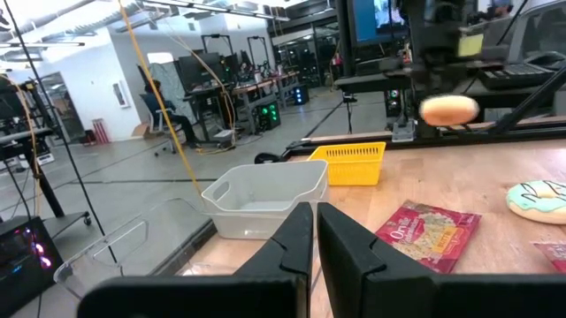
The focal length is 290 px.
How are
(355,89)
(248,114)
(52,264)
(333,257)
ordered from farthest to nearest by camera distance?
(248,114) > (52,264) > (355,89) > (333,257)

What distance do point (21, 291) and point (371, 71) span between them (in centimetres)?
236.8

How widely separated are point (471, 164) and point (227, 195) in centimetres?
46.9

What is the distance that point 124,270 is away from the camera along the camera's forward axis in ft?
1.11

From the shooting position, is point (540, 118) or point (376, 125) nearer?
point (540, 118)

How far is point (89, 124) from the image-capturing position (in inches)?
219.87

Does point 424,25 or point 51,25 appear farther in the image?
point 51,25

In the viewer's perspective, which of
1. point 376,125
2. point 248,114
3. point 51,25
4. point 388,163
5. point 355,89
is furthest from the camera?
point 51,25

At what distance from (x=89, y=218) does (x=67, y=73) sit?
13.066 feet

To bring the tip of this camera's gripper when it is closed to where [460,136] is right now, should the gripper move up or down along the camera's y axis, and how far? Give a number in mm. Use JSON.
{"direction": "up", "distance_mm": 77}

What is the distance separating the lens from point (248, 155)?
3.62 metres

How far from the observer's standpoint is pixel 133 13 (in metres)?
4.85

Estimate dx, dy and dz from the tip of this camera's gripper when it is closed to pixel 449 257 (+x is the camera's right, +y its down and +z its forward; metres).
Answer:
(0.177, 0.090, 0.214)

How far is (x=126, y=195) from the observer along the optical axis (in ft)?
10.34

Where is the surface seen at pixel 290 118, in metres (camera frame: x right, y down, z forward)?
(0.092, -0.774, 5.157)

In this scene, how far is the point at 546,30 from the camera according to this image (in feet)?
3.84

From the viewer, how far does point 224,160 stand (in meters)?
3.67

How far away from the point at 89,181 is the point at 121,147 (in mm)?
1550

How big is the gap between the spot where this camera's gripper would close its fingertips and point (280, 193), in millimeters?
438

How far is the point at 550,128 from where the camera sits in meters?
0.60

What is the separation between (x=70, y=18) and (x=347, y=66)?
587.1 centimetres

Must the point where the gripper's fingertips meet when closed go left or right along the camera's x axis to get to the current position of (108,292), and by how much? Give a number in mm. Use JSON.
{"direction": "left", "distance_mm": 32}

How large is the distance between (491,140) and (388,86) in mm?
537

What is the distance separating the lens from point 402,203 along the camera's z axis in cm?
46.8

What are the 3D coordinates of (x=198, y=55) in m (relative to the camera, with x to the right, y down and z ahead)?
(-1.291, -1.587, 4.240)

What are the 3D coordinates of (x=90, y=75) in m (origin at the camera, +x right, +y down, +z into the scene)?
(-3.660, -1.625, 5.326)

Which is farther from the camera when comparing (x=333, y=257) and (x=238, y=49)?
(x=238, y=49)
